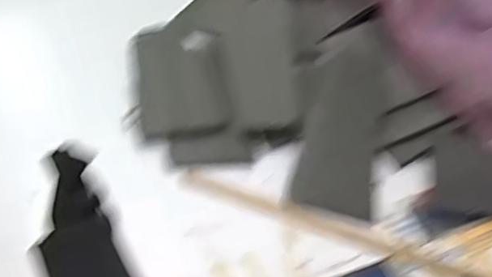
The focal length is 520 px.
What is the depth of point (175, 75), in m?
0.670
